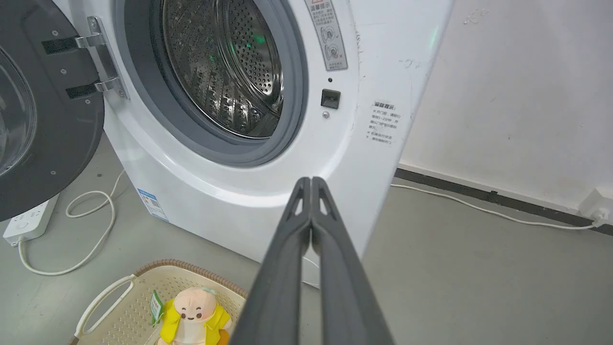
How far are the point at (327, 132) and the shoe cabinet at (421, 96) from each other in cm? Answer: Shoe cabinet not visible.
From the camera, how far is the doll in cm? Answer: 41.1
